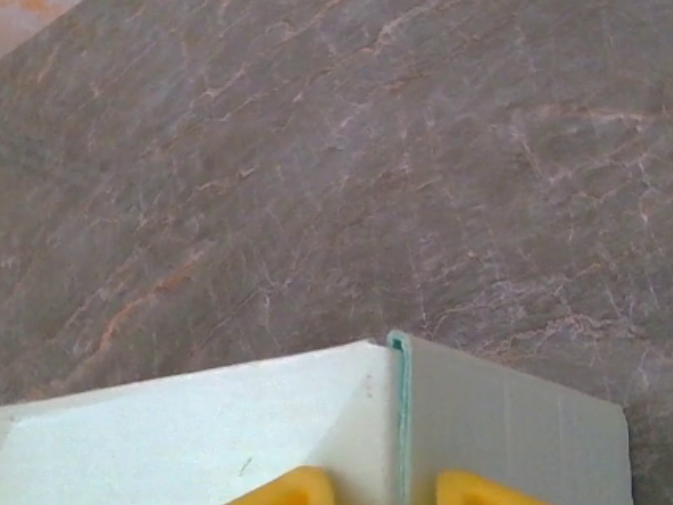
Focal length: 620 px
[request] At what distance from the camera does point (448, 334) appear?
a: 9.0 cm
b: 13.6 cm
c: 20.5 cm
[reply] c
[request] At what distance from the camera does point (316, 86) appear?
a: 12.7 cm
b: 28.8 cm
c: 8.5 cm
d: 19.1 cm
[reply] b
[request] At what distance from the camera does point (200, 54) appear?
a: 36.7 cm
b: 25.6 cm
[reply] a
